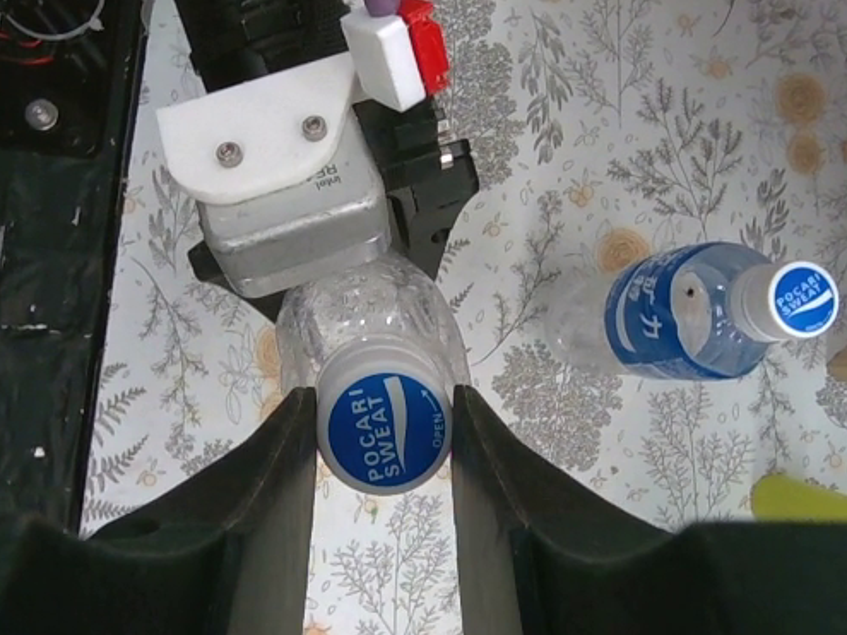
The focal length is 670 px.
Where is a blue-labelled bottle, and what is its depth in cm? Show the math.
Location: (697, 312)
Opposite edges: (692, 247), (692, 379)
Span in pixels = 379 - 247 = 132 px
Physical span ~ 5.9 cm
Distance = focal length * physical span / span in pixels = 670 * 5.9 / 132 = 29.9 cm
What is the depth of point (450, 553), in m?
0.437
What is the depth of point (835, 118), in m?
0.488
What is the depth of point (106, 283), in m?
0.429
